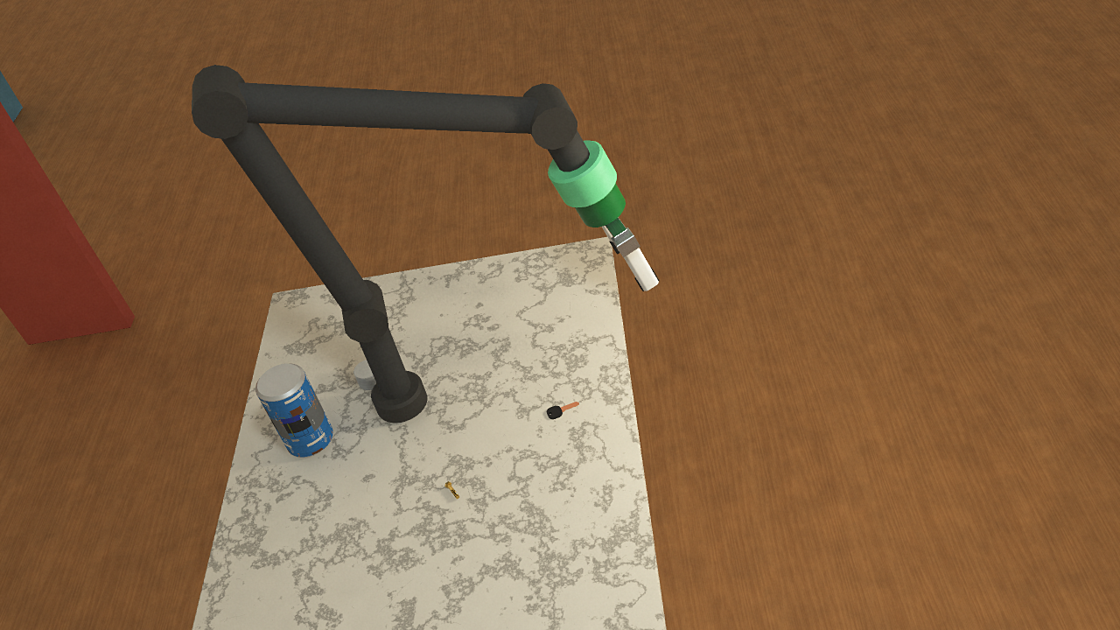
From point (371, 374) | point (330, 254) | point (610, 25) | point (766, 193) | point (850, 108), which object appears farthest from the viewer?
point (610, 25)

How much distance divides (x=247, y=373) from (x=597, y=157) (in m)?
1.72

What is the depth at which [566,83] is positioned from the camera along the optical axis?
3.46 meters

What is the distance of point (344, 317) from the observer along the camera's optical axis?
126.3 cm

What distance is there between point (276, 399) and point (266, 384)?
0.03 metres

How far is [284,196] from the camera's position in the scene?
113.3 centimetres

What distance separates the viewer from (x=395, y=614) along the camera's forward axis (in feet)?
3.82

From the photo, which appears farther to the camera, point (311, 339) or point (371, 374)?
point (311, 339)

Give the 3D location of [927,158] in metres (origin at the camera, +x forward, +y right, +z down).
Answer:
(2.825, 1.025, -0.435)

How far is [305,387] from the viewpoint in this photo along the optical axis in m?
1.31

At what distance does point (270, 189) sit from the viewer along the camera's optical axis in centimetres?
112.3

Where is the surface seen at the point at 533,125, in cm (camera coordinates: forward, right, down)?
(115.9, -3.1, -21.6)

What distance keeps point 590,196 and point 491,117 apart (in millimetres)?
161

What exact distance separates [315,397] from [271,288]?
1665mm

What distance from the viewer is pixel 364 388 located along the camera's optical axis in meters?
1.44

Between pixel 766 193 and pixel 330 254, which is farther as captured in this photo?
pixel 766 193

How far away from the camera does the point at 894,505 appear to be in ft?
6.68
